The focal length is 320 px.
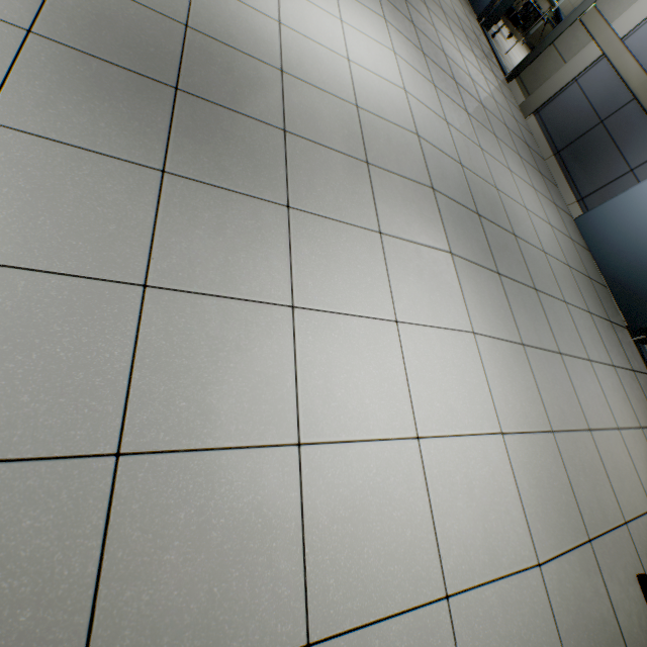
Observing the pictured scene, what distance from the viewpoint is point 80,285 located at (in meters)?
0.95

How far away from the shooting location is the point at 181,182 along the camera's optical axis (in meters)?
1.25

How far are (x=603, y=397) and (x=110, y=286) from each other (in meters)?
3.07

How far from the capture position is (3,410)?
2.53ft

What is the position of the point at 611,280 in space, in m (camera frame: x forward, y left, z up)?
(3.53, -3.14, 0.47)

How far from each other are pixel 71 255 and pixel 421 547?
4.80 feet

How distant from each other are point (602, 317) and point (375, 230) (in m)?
2.83

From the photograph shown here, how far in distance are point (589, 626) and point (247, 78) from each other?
2.94 meters

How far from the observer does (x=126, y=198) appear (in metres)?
1.12

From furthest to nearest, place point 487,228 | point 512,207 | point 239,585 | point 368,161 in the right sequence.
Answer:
point 512,207 → point 487,228 → point 368,161 → point 239,585

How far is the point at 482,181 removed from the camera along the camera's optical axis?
8.78 feet

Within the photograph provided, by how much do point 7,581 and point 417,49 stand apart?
4.25m

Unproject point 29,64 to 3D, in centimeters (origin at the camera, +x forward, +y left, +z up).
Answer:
(116, 105, 93)

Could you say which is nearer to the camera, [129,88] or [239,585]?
[239,585]

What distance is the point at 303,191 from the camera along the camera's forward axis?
1.53 metres

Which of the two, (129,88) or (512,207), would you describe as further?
(512,207)

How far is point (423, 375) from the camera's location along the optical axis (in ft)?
4.64

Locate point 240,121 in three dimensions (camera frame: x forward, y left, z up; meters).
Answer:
(1.53, 0.39, 0.95)

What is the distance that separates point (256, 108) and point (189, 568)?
1.87 meters

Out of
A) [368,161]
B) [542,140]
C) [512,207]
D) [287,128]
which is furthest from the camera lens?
[542,140]

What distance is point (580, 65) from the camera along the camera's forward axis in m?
4.24

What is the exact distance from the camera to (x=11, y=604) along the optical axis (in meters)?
0.66

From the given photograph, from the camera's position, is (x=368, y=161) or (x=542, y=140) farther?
(x=542, y=140)
